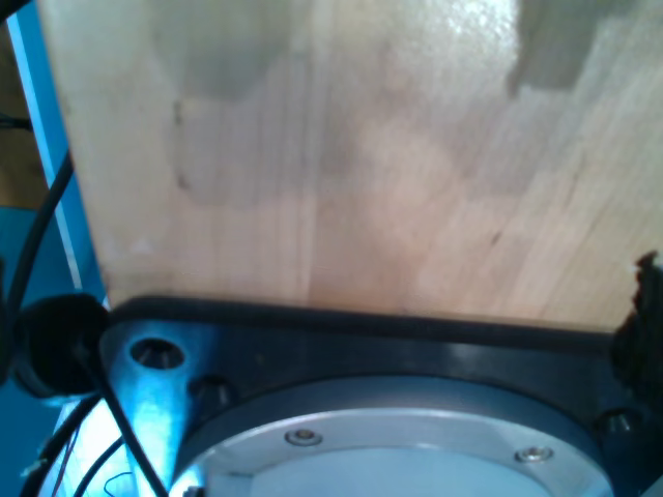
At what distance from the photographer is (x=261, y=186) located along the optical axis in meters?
0.116

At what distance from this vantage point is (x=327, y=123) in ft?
0.350

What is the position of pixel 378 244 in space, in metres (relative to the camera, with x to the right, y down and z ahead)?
(0.010, -0.002, 0.126)

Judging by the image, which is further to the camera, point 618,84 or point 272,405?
point 272,405

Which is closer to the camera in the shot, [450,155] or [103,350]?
[450,155]

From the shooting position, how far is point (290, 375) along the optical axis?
0.147 m

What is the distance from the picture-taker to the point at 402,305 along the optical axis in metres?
0.138

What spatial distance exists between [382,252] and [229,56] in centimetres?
4.9

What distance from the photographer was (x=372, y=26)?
9.5cm

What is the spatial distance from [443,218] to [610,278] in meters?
0.039

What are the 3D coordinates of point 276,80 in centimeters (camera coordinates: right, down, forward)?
(-0.8, -2.8, 10.1)

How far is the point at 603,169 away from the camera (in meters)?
0.112

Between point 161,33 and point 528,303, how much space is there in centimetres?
9.1

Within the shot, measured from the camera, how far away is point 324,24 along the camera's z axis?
95 millimetres

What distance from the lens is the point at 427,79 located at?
0.101 m

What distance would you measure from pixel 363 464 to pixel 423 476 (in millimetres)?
15

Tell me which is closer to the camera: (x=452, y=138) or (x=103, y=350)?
(x=452, y=138)
